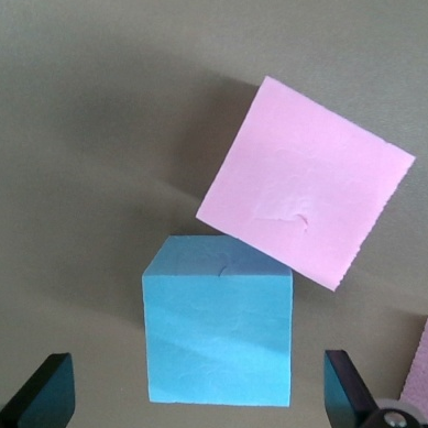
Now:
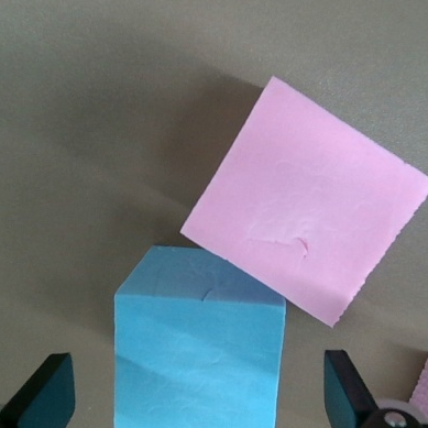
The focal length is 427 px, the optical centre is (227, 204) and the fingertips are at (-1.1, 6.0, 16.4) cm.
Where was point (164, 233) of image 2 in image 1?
[179, 224]
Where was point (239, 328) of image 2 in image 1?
[252, 298]
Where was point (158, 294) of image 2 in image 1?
[180, 273]
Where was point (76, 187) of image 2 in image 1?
[96, 187]
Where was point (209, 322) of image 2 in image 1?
[226, 294]
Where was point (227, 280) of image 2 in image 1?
[239, 258]
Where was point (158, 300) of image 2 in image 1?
[181, 279]
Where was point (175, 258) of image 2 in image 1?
[191, 244]
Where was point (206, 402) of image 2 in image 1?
[228, 366]
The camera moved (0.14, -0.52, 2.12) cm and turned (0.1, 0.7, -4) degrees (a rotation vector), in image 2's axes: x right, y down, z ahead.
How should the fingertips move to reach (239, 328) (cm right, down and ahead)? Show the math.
Match in image 1: (252, 298)
Lens distortion: small
Corrected for the turn = (252, 298) rotated by (-0.1, -0.7, 4) degrees = (240, 300)
Parallax in y = 300 − 328 = -28 px
Pixels from centre = 300 − 204 = 96 px
Depth = (focal length × move down − pixels from centre × move ahead) / parallax = (427 × (-0.52) − 96 × 2.12) / (-28) = (-222.04 − 203.52) / (-28) = -425.56 / (-28) = 15.2 cm
Right of the camera = (x − centre x) × depth / focal length = (239 − 227) × 15.2 / 427 = 0.4 cm
Down from the camera = (y − centre y) × depth / focal length = (328 − 204) × 15.2 / 427 = 4.4 cm
From the fingertips = (right, down, depth) − fingertips = (0.4, 4.4, 15.2) − (-1.1, 6.0, 16.4) = (1.5, -1.6, -1.2) cm
If I closed now, would that point be between the fingertips? maybe
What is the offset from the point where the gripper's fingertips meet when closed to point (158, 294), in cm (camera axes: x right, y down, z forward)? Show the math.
Match in image 1: (180, 273)
Lens distortion: small
Corrected for the turn = (180, 273) rotated by (-0.1, -0.7, 4) degrees = (170, 270)
Parallax in y = 270 − 294 = -24 px
Pixels from centre = 270 − 204 = 66 px
Depth = (focal length × move down − pixels from centre × move ahead) / parallax = (427 × (-0.52) − 66 × 2.12) / (-24) = (-222.04 − 139.92) / (-24) = -361.96 / (-24) = 15.1 cm
Right of the camera = (x − centre x) × depth / focal length = (158 − 227) × 15.1 / 427 = -2.4 cm
Down from the camera = (y − centre y) × depth / focal length = (294 − 204) × 15.1 / 427 = 3.2 cm
From the fingertips = (right, down, depth) − fingertips = (-2.4, 3.2, 15.1) − (-1.1, 6.0, 16.4) = (-1.3, -2.8, -1.3) cm
If I closed now, would that point be between the fingertips? no
